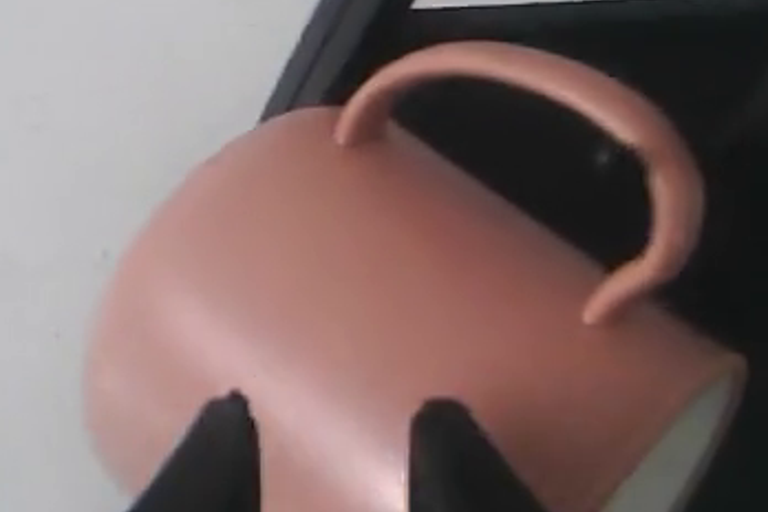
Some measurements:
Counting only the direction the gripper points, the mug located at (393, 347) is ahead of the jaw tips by 39 mm.
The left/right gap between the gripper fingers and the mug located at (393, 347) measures 9 mm right.
